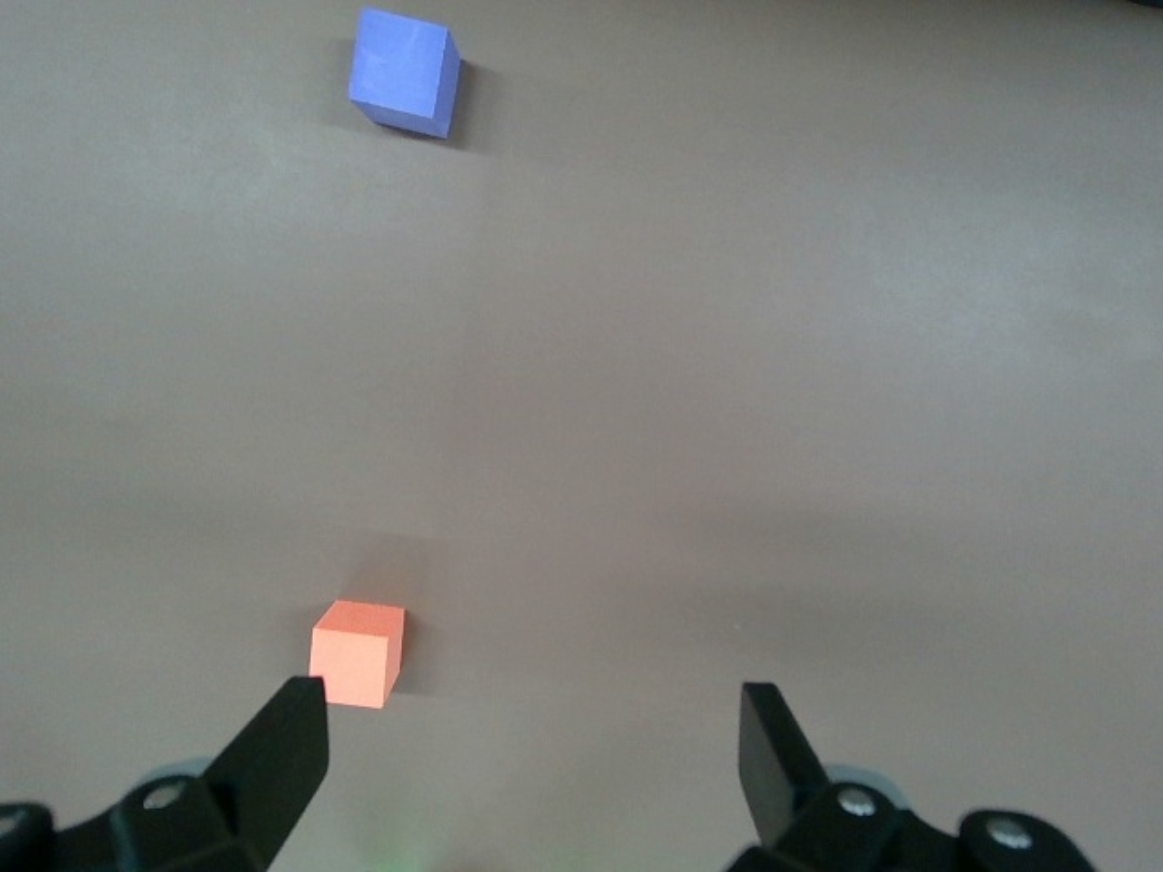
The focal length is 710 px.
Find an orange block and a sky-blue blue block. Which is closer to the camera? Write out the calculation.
Orange block: at (357, 640), depth ≈ 55.5 cm
Sky-blue blue block: at (406, 64), depth ≈ 48.1 cm
Comparison: 48.1 < 55.5
Closer to the camera: sky-blue blue block
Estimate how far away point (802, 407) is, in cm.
59.2
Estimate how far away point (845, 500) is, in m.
0.608
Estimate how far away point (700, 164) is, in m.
0.553
